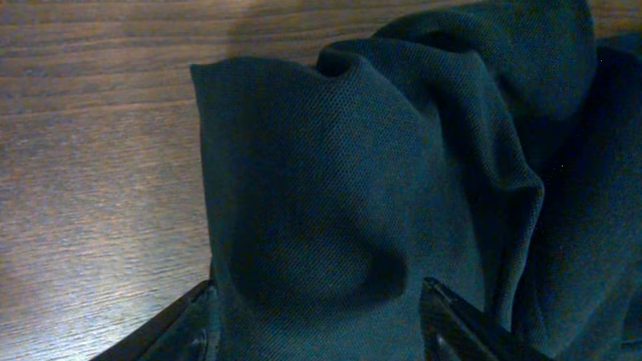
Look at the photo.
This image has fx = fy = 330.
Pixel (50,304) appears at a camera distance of 5 inches.
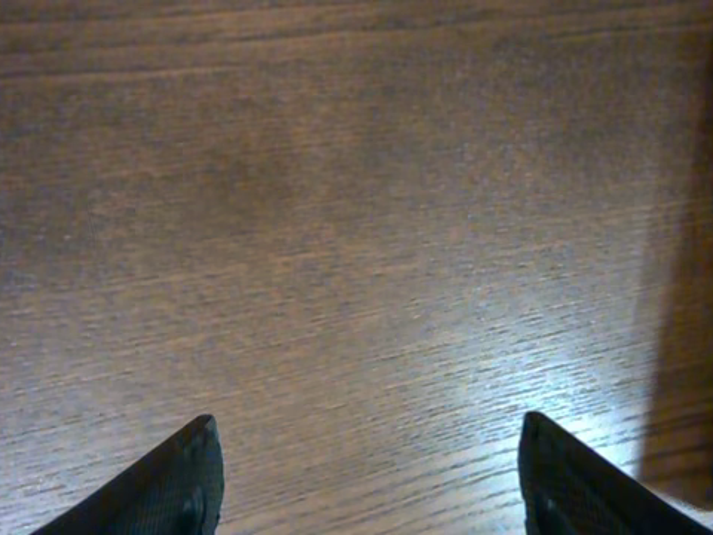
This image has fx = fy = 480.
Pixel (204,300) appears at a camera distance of 6 inches.
